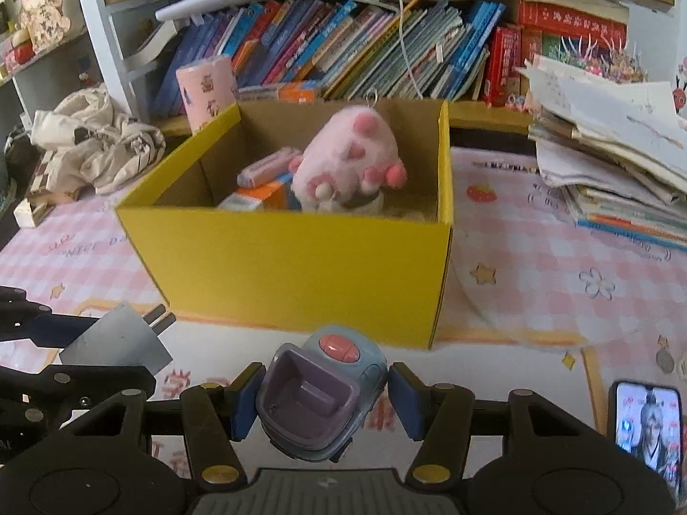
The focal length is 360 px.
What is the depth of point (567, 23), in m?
0.357
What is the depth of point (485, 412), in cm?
8.4
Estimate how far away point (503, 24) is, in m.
0.404
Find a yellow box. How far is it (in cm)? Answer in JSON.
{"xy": [285, 270], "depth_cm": 23.9}
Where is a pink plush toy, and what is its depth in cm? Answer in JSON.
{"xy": [341, 172], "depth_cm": 30.5}
